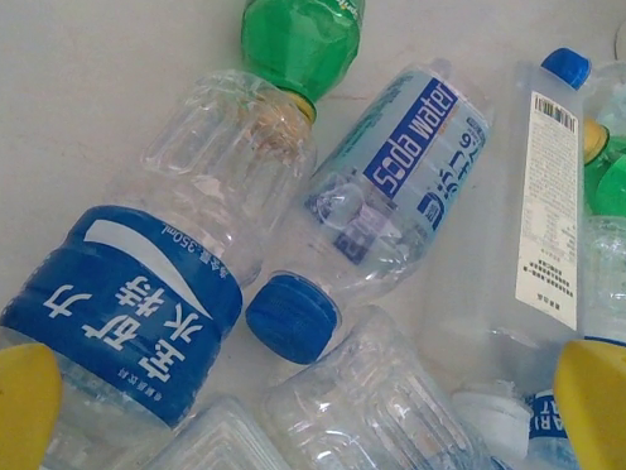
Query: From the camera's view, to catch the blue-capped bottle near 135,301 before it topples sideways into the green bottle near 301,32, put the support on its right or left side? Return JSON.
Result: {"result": "right"}
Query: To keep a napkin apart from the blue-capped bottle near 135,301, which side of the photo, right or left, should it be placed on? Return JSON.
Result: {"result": "right"}
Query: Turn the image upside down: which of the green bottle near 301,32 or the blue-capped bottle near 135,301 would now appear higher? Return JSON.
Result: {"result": "the blue-capped bottle"}
